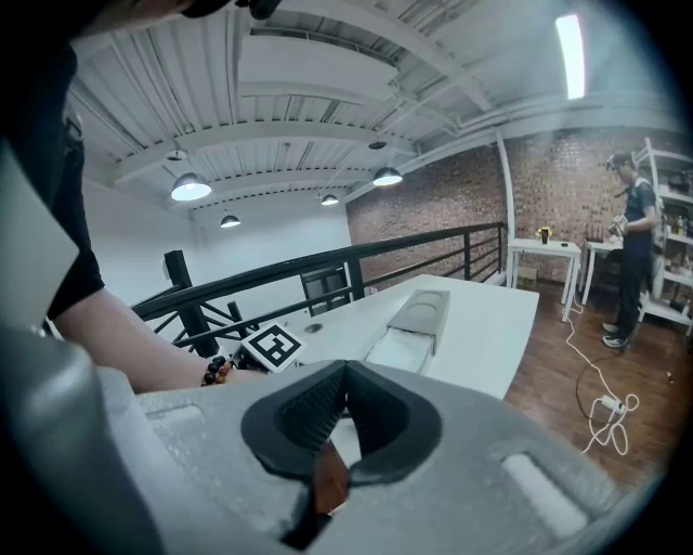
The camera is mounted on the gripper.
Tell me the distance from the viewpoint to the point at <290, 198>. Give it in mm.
Looks like 4850 millimetres.

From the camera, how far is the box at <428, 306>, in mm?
I'd estimate 419 millimetres.

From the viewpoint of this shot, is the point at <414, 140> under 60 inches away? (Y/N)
N

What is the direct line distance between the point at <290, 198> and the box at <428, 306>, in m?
5.595 metres or so.

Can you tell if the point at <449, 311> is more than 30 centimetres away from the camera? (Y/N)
Y

